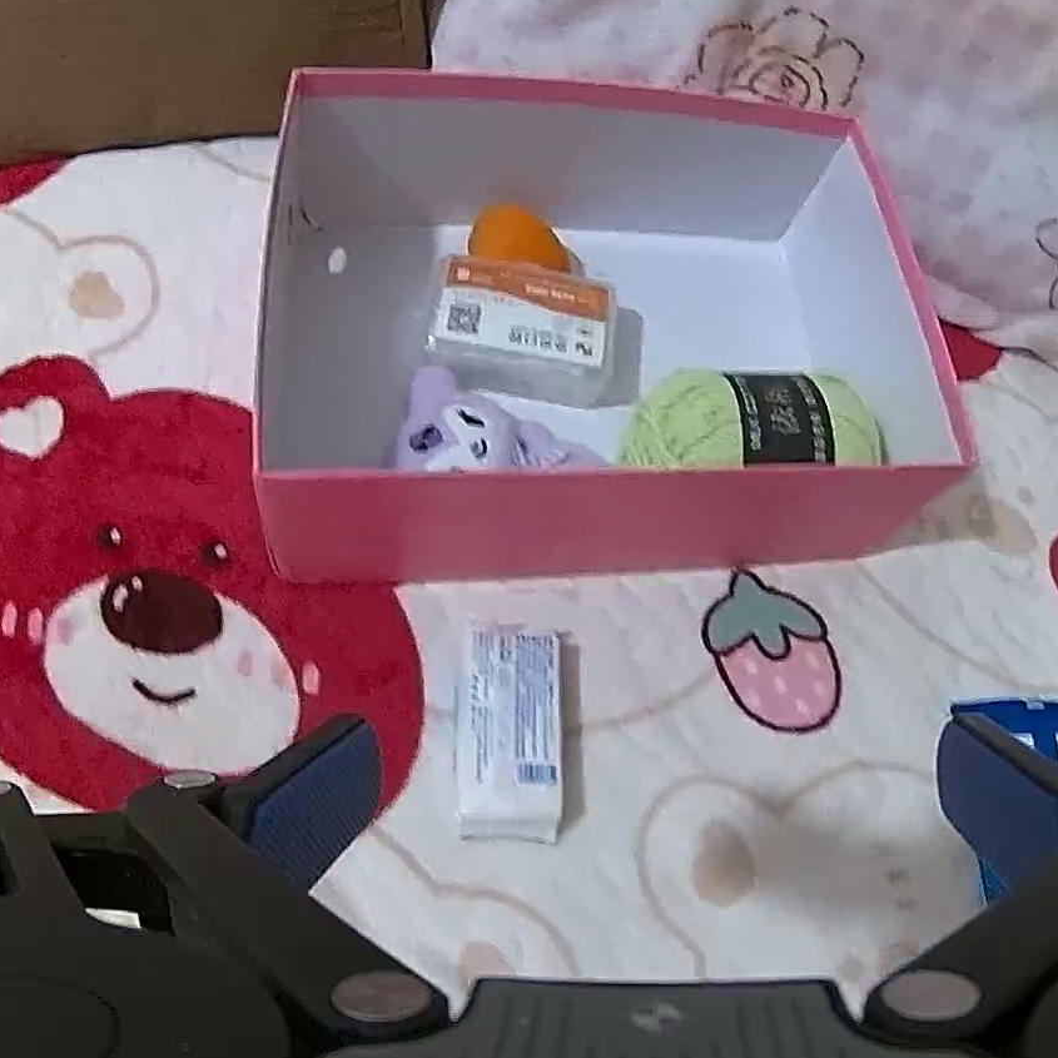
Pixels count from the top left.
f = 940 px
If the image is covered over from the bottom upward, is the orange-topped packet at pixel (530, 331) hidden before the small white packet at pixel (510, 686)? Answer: no
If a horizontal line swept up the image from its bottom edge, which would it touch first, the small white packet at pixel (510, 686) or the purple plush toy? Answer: the small white packet
